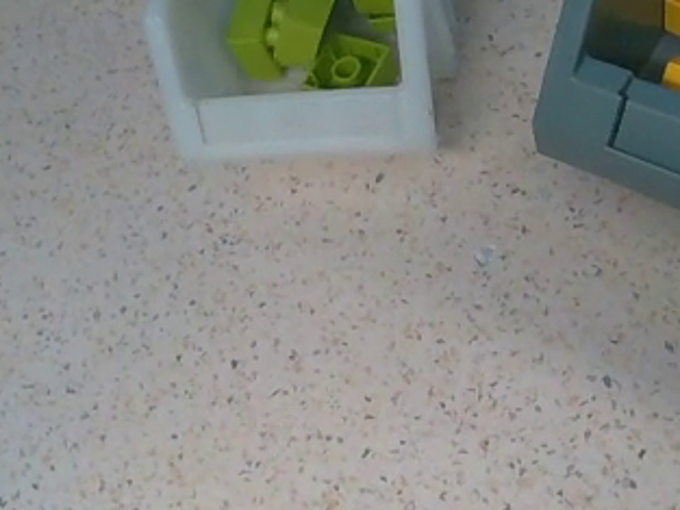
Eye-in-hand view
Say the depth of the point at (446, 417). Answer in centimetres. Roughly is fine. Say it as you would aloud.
Thirty-three centimetres

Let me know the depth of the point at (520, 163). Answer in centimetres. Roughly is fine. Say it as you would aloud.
Thirty-seven centimetres

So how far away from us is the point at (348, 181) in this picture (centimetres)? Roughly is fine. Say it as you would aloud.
Thirty-nine centimetres

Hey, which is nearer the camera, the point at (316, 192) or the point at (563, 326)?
The point at (563, 326)

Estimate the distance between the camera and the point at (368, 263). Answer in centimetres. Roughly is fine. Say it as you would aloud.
Thirty-seven centimetres

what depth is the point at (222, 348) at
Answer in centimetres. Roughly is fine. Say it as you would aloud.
Thirty-eight centimetres

